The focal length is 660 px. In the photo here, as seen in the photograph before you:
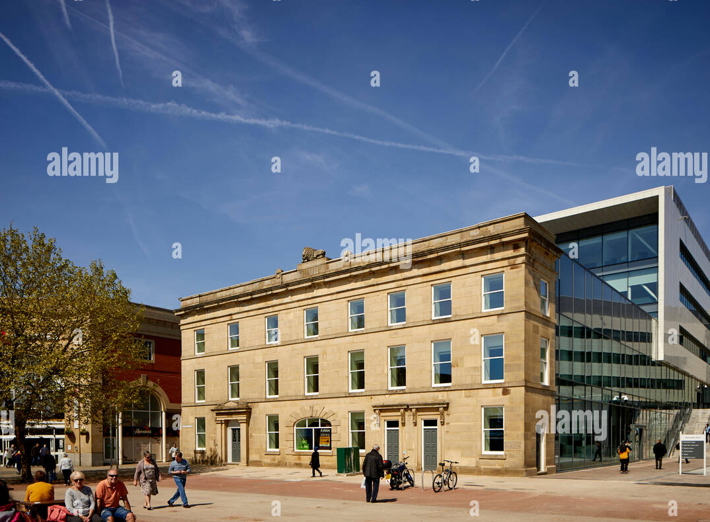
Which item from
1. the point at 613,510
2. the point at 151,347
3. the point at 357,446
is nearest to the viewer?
the point at 613,510

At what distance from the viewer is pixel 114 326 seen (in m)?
35.3

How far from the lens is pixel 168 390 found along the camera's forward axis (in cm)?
5678

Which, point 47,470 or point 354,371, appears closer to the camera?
point 47,470

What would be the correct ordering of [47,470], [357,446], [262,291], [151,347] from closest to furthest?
[47,470], [357,446], [262,291], [151,347]

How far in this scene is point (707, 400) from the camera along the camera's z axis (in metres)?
73.1

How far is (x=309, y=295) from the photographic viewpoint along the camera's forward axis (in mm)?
41721

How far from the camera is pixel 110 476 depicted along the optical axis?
1270 cm

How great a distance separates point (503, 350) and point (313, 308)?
46.2 feet

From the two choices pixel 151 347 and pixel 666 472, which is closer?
pixel 666 472

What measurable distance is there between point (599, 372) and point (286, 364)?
1952 centimetres

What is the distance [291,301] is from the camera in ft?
140

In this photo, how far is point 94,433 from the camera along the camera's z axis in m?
50.3

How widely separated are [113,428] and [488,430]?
108ft

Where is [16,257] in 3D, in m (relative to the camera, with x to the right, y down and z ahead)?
(-16.34, -0.16, 32.32)

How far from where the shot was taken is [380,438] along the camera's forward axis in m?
35.8

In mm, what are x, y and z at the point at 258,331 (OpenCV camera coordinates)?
(-6533, 4804, 44760)

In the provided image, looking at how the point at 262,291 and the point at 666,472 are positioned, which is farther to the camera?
the point at 262,291

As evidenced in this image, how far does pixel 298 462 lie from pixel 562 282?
1912 centimetres

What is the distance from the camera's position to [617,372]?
4258 cm

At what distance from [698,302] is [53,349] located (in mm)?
65705

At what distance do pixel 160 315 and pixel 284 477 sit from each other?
28137 millimetres

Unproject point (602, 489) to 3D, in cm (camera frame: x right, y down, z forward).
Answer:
(918, 847, 2378)
